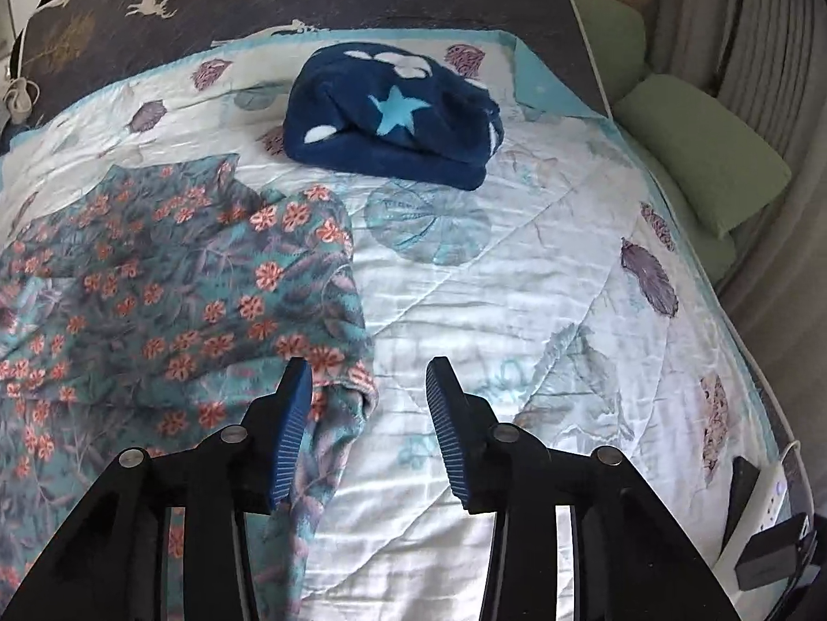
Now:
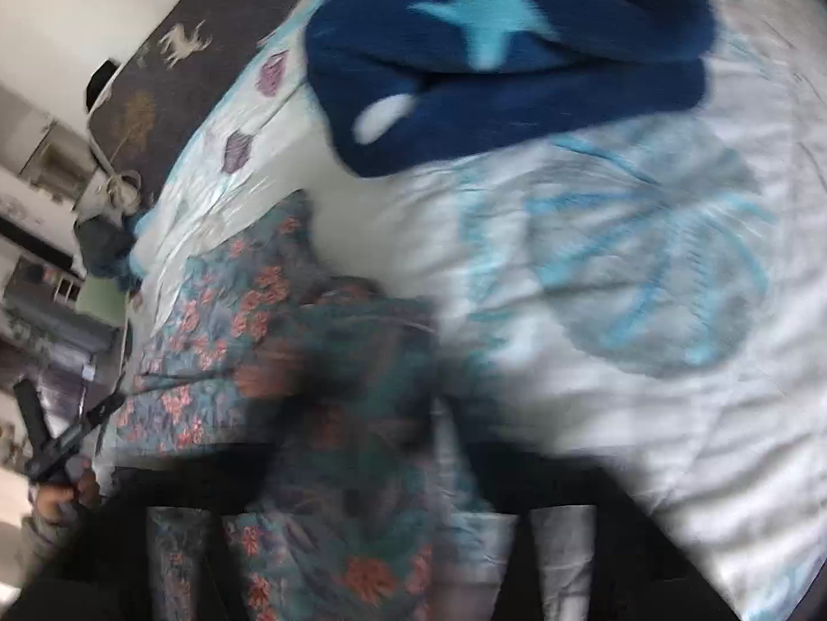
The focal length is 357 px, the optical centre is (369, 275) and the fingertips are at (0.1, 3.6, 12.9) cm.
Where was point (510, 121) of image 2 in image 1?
[375, 162]
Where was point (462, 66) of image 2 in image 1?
[371, 128]
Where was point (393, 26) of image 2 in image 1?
[356, 97]
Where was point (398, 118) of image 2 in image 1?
[326, 138]
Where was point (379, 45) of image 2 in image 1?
[346, 102]
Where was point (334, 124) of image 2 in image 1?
[292, 126]
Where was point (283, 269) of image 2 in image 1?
[206, 191]
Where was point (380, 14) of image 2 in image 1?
[354, 89]
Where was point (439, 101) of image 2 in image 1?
[346, 139]
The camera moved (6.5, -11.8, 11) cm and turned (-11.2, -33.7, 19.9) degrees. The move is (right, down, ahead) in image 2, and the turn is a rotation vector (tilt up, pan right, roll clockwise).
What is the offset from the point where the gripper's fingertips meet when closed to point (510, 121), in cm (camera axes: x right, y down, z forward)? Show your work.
Same point in image 1: (375, 162)
Lens distortion: too large to triangulate
Estimated depth ≈ 13.8 cm
Right of the camera ≈ 6.2 cm
Down from the camera ≈ -6.8 cm
Offset = (right, down, depth) − fingertips = (6.2, -6.8, 13.8) − (0.1, 3.6, 12.9) = (6.1, -10.4, 0.9) cm
If I closed now, would that point be between the fingertips? no
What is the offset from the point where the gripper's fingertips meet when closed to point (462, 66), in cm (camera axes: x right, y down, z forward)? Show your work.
Same point in image 1: (371, 128)
Lens distortion: too large to triangulate
Estimated depth ≈ 11.7 cm
Right of the camera ≈ 3.6 cm
Down from the camera ≈ -8.1 cm
Offset = (right, down, depth) − fingertips = (3.6, -8.1, 11.7) − (0.1, 3.6, 12.9) = (3.5, -11.7, -1.2) cm
If I closed now, would that point be between the fingertips? no
